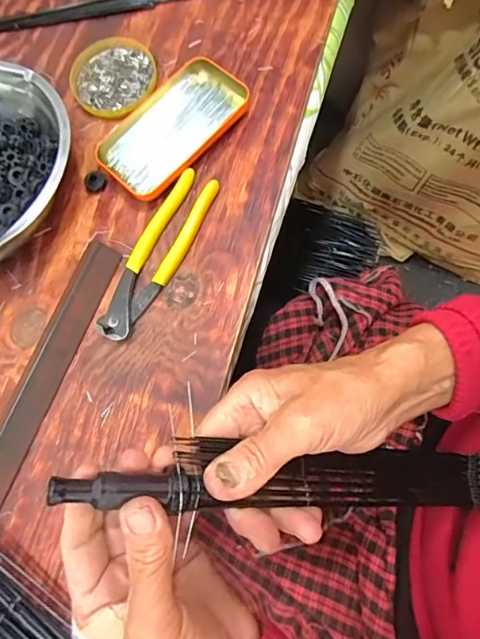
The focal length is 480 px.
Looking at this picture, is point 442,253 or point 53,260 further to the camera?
point 442,253

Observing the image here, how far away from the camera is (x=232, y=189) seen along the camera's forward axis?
43.9cm

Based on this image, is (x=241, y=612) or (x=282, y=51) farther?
(x=282, y=51)

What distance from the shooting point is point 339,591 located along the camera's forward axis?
1.527ft

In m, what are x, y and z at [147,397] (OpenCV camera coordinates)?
(-0.076, 0.064, 0.394)

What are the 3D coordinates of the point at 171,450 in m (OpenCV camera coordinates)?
(-0.036, 0.070, 0.255)

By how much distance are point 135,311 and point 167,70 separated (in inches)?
10.16

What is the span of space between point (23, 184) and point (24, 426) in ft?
0.724

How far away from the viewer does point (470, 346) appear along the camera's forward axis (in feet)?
0.911

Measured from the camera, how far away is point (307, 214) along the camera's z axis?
111.8cm

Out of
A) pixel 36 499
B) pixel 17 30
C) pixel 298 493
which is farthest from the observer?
pixel 17 30

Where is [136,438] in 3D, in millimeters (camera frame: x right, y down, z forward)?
(-84, 97, 387)

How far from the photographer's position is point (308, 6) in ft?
1.582

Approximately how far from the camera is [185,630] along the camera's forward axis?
0.223 metres

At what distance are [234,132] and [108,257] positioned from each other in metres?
0.170

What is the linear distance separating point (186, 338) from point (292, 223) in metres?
0.732

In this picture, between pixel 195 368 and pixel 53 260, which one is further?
pixel 53 260

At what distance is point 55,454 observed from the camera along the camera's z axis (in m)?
0.390

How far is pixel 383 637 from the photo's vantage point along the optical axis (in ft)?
1.423

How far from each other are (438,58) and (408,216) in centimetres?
31.6

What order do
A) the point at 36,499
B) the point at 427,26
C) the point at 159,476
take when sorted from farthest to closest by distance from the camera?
1. the point at 427,26
2. the point at 36,499
3. the point at 159,476

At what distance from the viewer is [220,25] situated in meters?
0.488

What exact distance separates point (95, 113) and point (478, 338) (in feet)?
1.310
